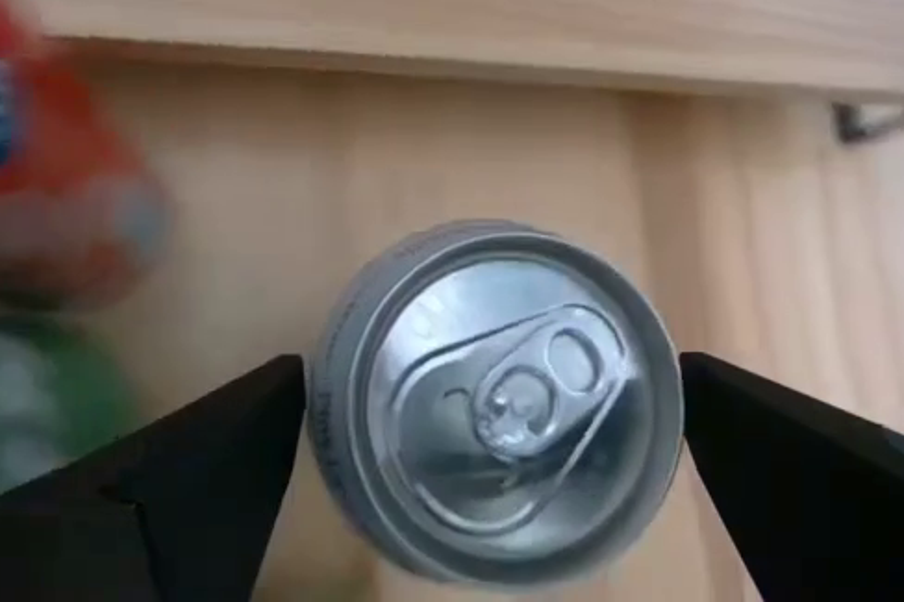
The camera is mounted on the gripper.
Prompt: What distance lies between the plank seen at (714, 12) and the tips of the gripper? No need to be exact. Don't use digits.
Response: seventeen centimetres

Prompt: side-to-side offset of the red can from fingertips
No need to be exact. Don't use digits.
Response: left ten centimetres

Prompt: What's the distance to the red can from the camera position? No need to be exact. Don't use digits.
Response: twelve centimetres

